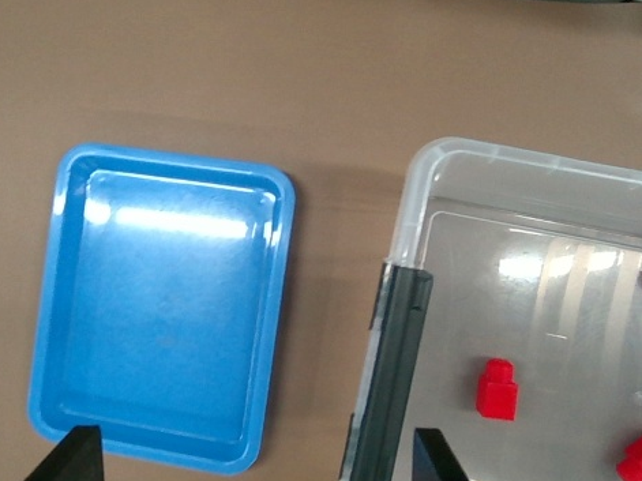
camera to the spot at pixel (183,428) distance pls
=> 578 mm
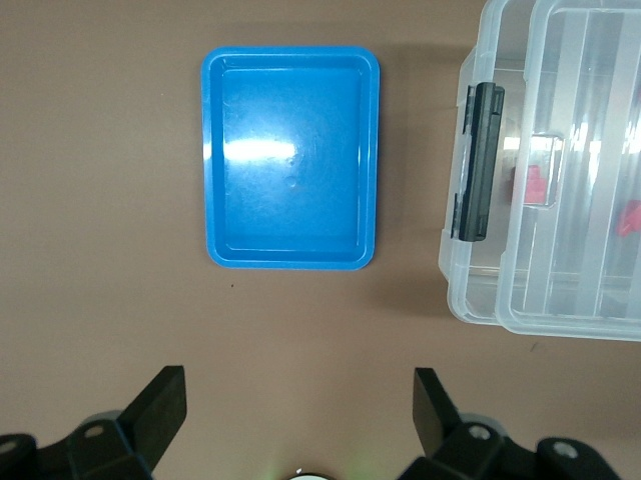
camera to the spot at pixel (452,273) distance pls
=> 474 mm
